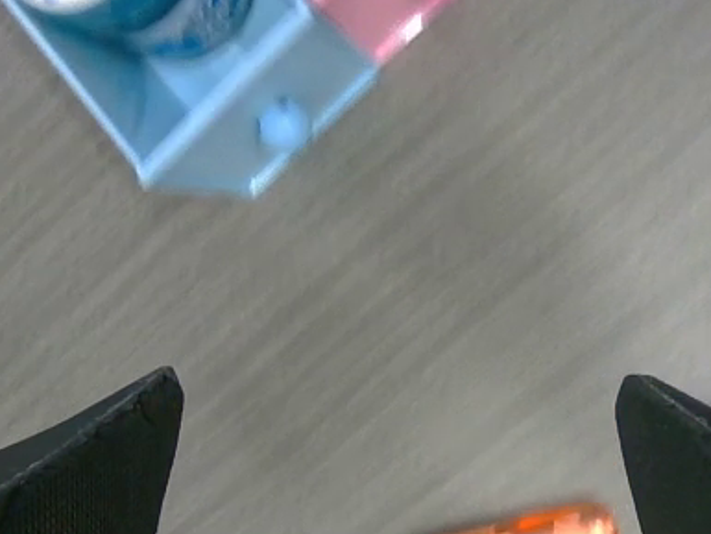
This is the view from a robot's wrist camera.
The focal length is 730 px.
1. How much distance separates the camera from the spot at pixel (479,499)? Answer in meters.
0.277 meters
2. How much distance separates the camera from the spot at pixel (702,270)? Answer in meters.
0.257 meters
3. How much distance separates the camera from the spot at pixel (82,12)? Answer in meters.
0.240 meters
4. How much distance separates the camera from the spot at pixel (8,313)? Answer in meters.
0.330 meters
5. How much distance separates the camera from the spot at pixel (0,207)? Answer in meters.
0.331 meters
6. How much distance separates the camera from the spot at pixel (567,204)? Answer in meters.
0.269 meters
